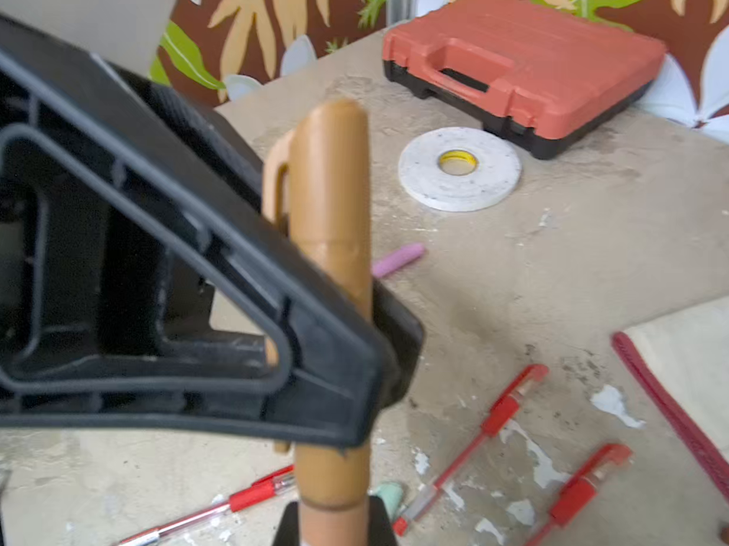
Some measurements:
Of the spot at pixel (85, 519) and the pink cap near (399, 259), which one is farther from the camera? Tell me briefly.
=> The pink cap near (399, 259).
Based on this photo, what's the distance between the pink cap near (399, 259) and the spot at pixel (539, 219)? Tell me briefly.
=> Close to 14.0cm.
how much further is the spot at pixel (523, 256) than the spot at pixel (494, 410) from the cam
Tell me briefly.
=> The spot at pixel (523, 256) is 9.1cm farther back.
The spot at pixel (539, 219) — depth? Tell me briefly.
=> Somewhere near 39.3cm.
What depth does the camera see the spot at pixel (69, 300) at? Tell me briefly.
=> Around 7.0cm.
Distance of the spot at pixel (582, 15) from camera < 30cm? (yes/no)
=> no
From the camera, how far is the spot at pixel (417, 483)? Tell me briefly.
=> 25.1cm.
